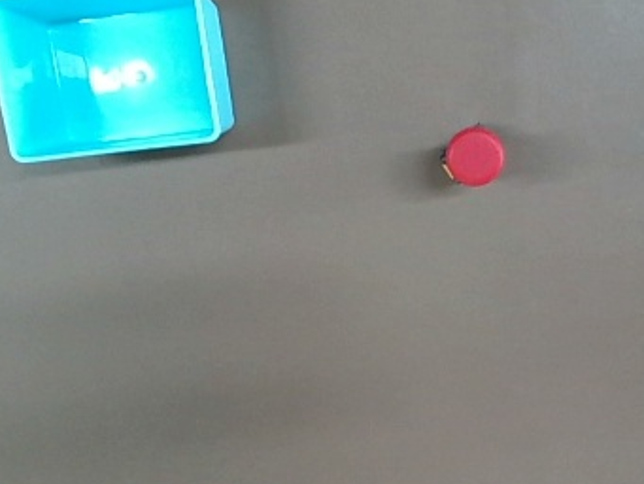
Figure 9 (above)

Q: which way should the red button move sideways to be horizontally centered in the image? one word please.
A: Left.
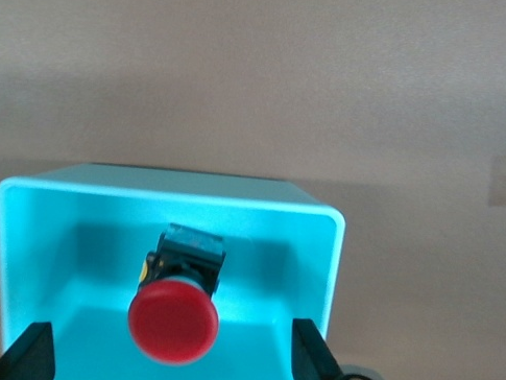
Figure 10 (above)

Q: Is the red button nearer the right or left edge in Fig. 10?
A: Left.
